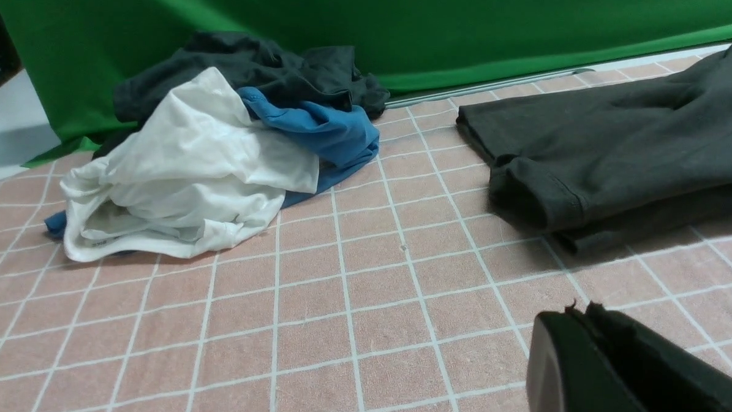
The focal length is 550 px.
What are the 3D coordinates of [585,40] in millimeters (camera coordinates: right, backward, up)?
(254, -642, 191)

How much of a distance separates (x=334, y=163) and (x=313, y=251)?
4.08 inches

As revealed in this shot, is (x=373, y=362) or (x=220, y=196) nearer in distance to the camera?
(x=373, y=362)

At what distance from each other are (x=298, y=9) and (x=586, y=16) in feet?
1.059

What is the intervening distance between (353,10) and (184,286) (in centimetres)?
35.5

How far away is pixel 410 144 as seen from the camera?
540 mm

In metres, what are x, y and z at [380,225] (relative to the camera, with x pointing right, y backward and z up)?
(0.011, -0.436, -0.016)

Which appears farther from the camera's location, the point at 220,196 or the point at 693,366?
the point at 220,196

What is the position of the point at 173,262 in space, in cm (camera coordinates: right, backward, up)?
(-15.1, -43.4, -4.4)

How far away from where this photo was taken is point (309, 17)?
0.603 meters

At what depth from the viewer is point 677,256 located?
1.175 feet

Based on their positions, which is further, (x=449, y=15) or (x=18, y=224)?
(x=449, y=15)

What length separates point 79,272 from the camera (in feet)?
1.441

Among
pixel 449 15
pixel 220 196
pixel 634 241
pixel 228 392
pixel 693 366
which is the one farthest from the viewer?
pixel 449 15

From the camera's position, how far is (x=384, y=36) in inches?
24.37

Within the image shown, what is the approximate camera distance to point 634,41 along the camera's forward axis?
65.0 cm

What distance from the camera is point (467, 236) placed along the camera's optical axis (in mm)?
407

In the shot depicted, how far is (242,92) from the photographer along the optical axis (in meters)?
0.472

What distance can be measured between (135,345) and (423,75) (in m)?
0.430

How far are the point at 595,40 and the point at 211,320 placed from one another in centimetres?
53.1

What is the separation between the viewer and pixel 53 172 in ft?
1.992

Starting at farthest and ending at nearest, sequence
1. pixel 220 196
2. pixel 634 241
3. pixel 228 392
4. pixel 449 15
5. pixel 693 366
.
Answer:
pixel 449 15
pixel 220 196
pixel 634 241
pixel 228 392
pixel 693 366

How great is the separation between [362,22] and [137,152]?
0.293 metres
